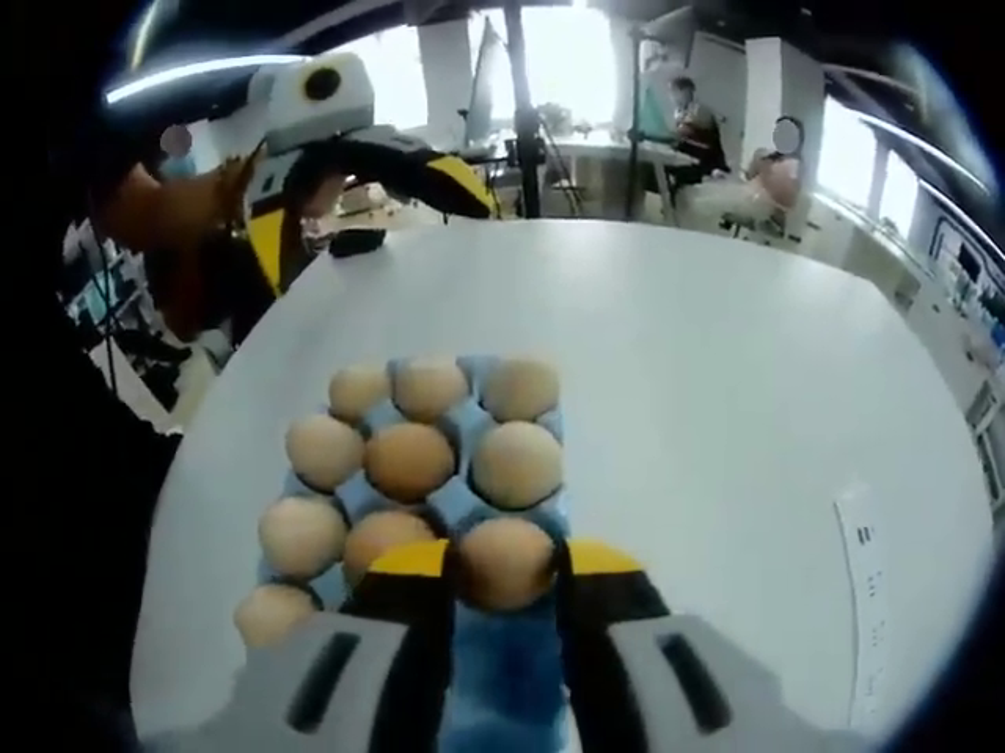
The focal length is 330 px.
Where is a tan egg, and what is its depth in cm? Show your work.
Location: (518, 455)
Opposite edges: (471, 465), (561, 465)
Span in pixels = 561 - 471 = 90 px
Actual span ≈ 4.0 cm
Distance from the camera = focal length × actual span / span in pixels = 330 × 4.0 / 90 = 14.7 cm
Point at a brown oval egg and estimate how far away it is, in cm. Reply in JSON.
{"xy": [302, 532], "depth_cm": 11.2}
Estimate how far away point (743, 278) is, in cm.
33.2
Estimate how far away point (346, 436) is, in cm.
15.3
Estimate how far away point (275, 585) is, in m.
0.10
